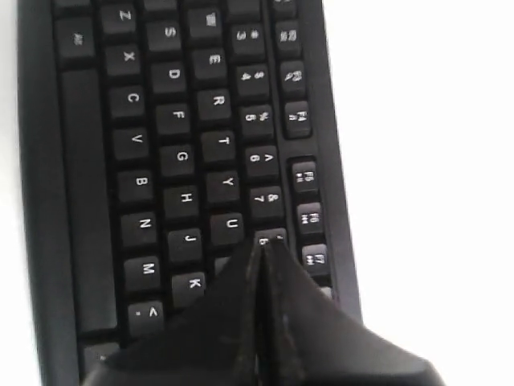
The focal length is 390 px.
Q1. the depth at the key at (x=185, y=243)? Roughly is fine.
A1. Approx. 7 inches.

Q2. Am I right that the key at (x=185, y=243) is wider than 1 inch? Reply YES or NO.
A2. NO.

